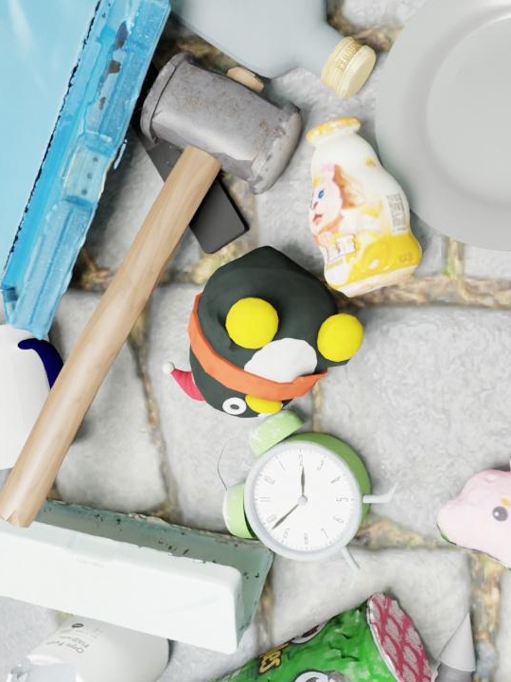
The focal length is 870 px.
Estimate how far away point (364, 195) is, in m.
0.520
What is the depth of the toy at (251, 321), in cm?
56.3
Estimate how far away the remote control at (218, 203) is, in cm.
61.1
